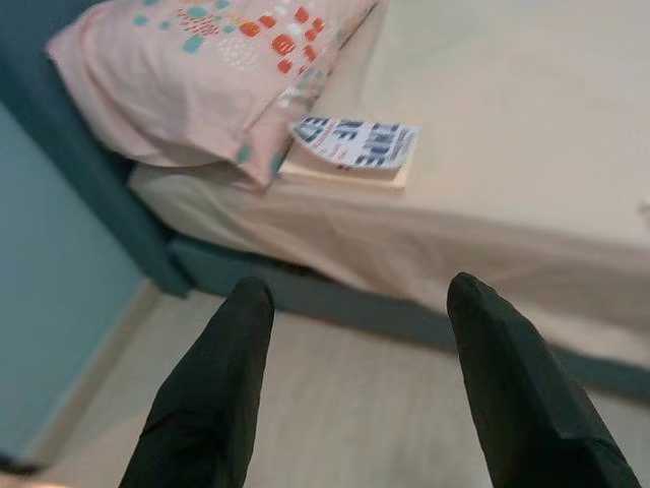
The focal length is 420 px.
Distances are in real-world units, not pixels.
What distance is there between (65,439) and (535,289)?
0.94 metres

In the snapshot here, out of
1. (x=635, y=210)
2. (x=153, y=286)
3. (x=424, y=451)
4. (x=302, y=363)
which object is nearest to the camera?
(x=635, y=210)

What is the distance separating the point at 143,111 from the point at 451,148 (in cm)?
46.6

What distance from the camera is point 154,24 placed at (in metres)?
0.62

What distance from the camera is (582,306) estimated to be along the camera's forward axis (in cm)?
57.9

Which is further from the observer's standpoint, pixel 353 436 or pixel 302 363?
pixel 302 363

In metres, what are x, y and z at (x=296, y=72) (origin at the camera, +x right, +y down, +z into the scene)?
(-0.055, -0.271, 0.669)

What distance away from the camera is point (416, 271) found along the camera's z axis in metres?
0.65

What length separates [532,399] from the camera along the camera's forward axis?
0.07 metres

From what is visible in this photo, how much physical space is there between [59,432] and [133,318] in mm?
261

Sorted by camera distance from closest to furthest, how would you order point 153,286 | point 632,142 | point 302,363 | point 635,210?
point 635,210
point 632,142
point 302,363
point 153,286

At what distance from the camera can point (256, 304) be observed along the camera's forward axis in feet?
0.29

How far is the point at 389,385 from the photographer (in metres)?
0.84

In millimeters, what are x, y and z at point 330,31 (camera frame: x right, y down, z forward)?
(1, -381, 753)

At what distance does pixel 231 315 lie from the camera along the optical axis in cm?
8.2

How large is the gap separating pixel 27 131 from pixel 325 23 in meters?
0.53

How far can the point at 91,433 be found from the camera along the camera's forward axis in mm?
861

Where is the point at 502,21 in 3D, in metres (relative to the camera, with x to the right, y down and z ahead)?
(0.342, -0.436, 0.826)

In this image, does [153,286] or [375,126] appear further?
[153,286]

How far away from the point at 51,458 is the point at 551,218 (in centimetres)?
101.2

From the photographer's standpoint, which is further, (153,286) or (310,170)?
(153,286)

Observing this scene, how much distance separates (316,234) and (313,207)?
0.05 m

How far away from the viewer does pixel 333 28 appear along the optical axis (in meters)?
0.76
